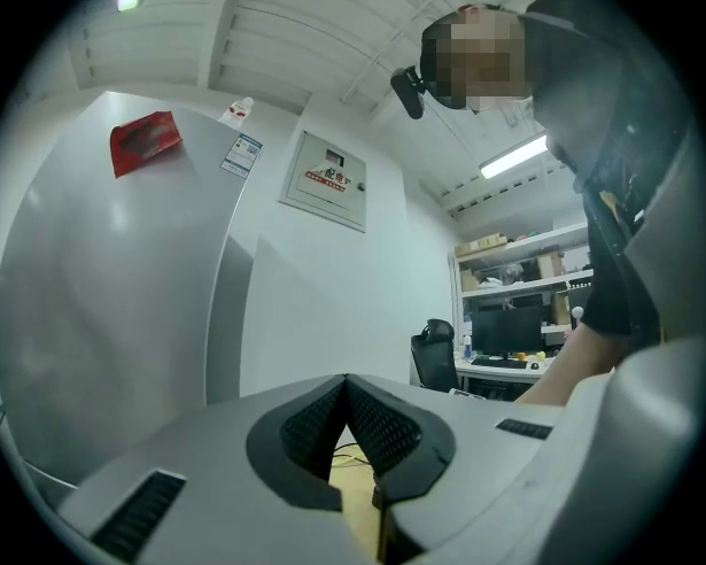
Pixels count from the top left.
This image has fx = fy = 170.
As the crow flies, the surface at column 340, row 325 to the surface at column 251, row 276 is 42 cm.
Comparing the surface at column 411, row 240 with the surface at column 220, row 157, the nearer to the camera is the surface at column 220, row 157.
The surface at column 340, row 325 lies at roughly 76 cm from the camera.
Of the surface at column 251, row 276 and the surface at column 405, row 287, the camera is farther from the surface at column 405, row 287.
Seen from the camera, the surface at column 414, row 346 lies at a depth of 102 cm.
